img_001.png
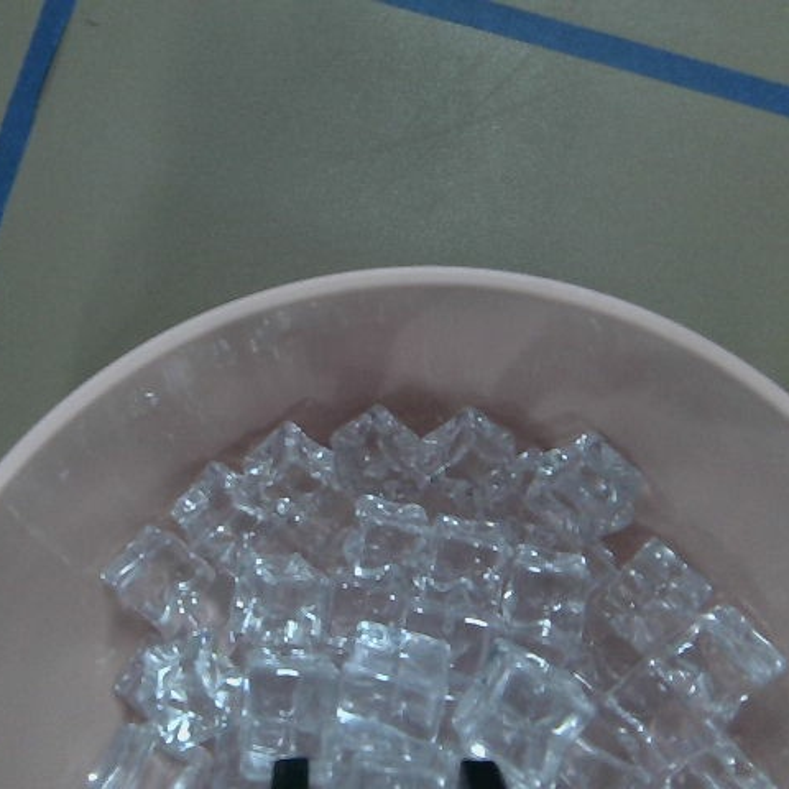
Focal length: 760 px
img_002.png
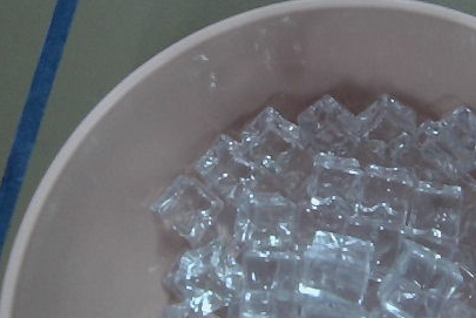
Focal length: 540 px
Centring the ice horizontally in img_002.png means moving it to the left.
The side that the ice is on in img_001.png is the left.
